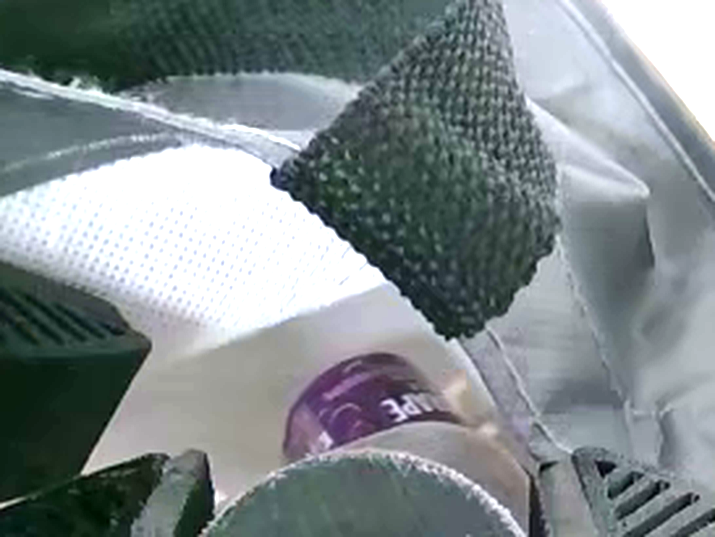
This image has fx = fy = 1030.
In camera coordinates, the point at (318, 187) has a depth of twelve centimetres.
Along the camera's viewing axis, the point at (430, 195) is twelve centimetres out.
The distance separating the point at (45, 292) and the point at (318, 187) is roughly four centimetres.
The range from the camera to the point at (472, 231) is thirteen centimetres.
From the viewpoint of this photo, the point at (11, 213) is fourteen centimetres away.
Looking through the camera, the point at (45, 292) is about thirteen centimetres away.
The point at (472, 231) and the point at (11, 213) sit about six centimetres from each other.
